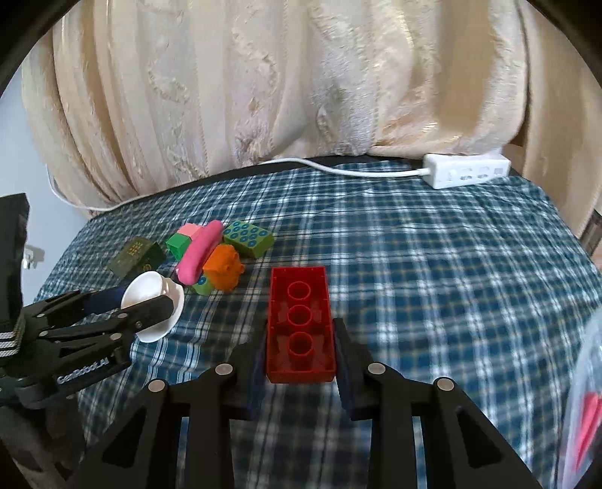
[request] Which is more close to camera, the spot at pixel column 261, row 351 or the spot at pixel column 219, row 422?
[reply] The spot at pixel column 219, row 422.
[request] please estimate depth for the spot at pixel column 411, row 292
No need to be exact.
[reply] Around 18 centimetres.
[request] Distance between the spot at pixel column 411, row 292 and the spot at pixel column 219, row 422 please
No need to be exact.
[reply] Around 17 centimetres.
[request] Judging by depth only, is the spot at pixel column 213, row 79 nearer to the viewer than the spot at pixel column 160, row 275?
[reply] No.
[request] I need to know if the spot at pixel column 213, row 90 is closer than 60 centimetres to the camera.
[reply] Yes.
